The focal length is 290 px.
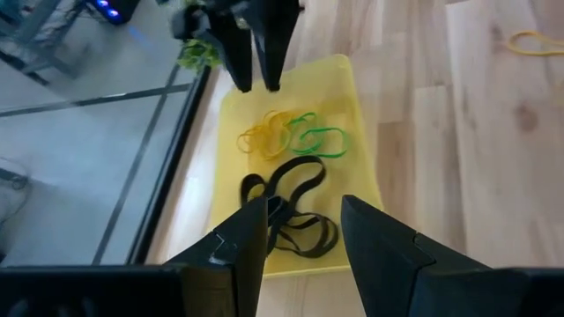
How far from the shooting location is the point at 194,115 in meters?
0.52

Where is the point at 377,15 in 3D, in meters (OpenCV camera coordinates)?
(0.149, -0.233, 0.453)

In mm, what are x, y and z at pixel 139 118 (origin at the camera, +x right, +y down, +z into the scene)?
(-1127, -333, 2215)

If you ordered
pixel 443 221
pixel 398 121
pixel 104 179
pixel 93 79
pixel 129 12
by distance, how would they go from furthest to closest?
pixel 129 12
pixel 93 79
pixel 104 179
pixel 398 121
pixel 443 221

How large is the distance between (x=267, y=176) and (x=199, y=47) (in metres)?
0.23

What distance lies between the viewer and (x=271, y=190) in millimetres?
368

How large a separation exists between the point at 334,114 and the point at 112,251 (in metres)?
1.83

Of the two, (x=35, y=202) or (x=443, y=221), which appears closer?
(x=443, y=221)

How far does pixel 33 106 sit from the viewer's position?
313.8 cm

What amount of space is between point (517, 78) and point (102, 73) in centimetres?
332.3

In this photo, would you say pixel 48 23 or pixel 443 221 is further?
pixel 48 23

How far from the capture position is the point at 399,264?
2.56 inches

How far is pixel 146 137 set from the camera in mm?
2072

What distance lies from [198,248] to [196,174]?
41.1 cm

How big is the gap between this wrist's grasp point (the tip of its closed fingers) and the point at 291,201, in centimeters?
23.5

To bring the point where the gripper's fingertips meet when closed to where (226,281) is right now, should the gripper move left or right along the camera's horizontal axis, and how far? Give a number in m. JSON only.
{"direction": "left", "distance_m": 0.021}

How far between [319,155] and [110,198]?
2016mm

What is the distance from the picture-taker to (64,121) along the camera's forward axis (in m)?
2.70

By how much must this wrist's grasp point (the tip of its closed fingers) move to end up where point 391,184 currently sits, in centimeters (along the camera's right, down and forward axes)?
(11.4, 0.8, 21.9)

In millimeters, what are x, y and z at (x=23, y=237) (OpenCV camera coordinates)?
(-1976, 578, 2139)

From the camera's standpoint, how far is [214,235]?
72 millimetres

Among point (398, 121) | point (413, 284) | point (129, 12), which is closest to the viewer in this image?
point (413, 284)

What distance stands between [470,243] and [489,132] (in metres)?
0.12

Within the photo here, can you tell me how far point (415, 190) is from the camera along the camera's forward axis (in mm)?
315

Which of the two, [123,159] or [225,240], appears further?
[123,159]

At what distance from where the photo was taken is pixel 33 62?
2.99 metres

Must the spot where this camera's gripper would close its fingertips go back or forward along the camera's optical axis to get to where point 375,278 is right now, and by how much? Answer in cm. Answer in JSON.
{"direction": "back", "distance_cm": 3.2}
